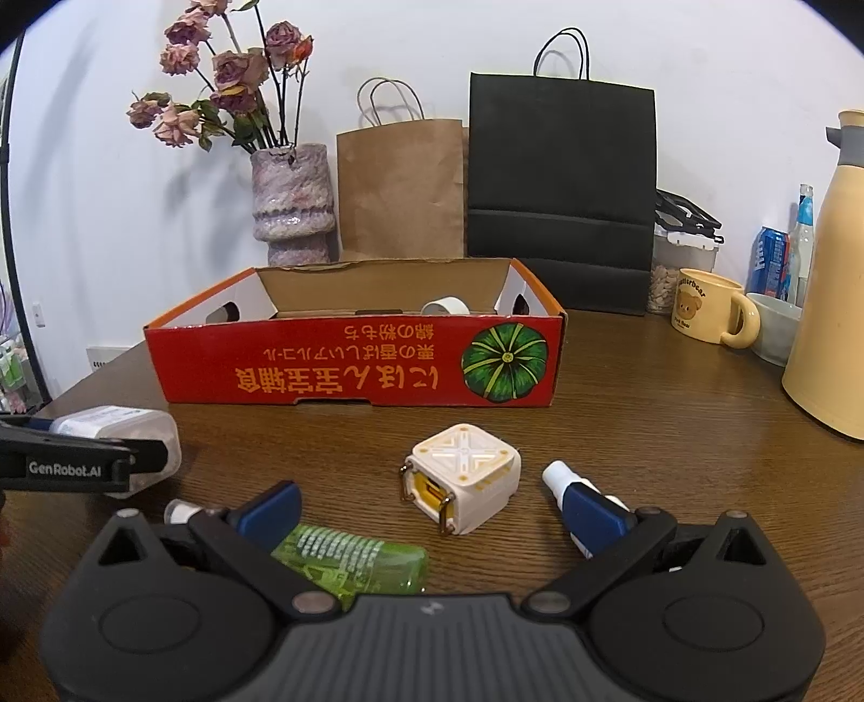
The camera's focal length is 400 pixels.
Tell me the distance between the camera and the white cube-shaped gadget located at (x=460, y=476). I'd say 17.6 cm.
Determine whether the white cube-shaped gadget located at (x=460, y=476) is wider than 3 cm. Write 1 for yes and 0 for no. 1
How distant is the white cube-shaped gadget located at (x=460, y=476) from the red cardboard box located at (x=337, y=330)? They're about 13.8 cm apart.
